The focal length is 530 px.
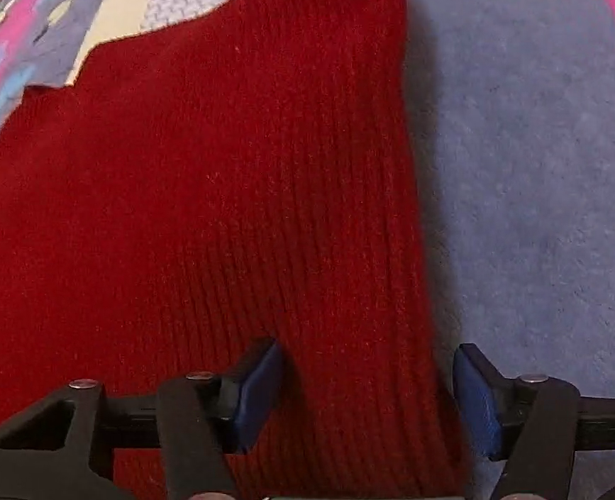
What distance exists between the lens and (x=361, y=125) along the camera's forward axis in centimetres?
17.2

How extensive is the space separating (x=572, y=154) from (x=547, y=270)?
4.9cm

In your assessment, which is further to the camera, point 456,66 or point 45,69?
point 45,69

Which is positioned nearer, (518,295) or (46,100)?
(518,295)

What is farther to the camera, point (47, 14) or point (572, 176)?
point (47, 14)

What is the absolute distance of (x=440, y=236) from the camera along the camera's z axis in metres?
0.200

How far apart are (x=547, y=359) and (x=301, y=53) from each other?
0.149 metres

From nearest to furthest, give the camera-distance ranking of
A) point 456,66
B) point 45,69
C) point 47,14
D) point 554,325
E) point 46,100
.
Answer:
point 554,325, point 456,66, point 46,100, point 45,69, point 47,14

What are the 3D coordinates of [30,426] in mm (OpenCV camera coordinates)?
(-47, 30, 78)

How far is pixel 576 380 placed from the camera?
15.5cm

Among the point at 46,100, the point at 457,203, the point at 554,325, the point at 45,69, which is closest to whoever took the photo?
the point at 554,325

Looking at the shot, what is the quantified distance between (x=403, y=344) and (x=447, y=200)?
8.5 cm

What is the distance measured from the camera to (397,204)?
0.157m

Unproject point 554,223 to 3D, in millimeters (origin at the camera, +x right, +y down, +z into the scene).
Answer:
(90, -9, 180)

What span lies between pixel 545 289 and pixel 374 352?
7.3 cm

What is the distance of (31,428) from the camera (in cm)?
7.8

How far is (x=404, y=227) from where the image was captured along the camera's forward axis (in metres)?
0.154

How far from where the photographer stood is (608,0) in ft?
0.677

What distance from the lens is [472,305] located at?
183mm

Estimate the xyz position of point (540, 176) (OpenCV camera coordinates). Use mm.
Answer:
(89, -28, 190)

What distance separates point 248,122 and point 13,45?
0.618 meters

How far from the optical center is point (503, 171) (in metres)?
0.198

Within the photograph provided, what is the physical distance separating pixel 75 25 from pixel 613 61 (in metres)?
0.526
